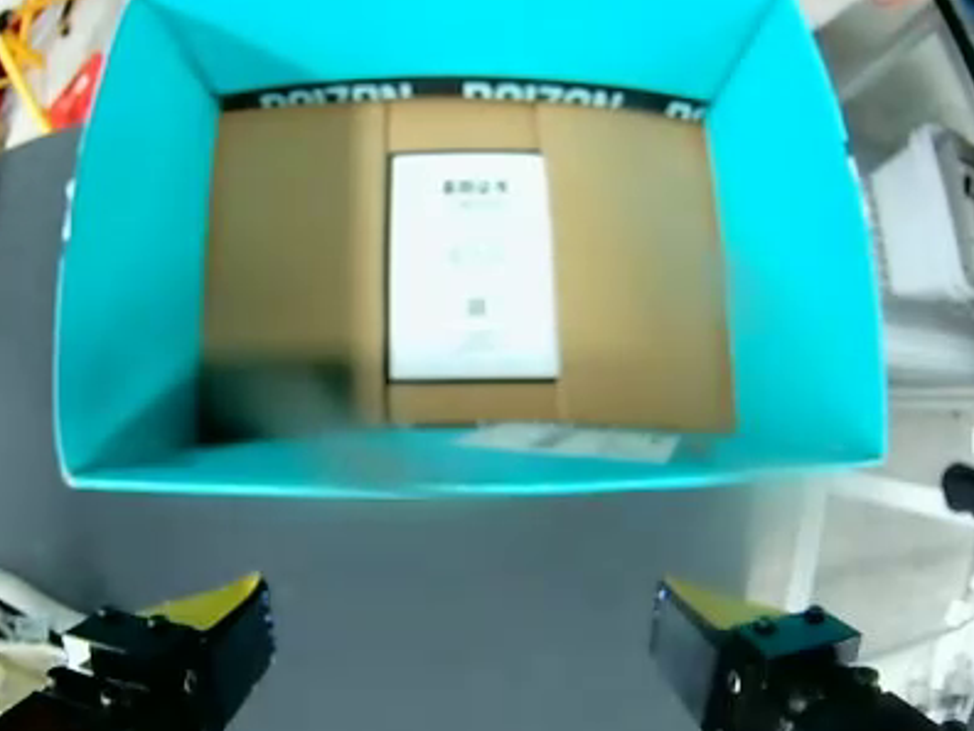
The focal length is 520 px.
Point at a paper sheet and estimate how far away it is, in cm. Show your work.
Pixel: (471, 267)
Opposite edges: (388, 268), (553, 262)
Size in the image = sqrt((553 - 388)^2 + (268 - 262)^2) = 165 px
Real size ≈ 11.2 cm
Distance from the camera = focal length * real size / size in the image = 520 * 11.2 / 165 = 35.3 cm
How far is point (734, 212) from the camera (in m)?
0.321
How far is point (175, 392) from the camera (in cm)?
30.4
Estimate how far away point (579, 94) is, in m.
0.324
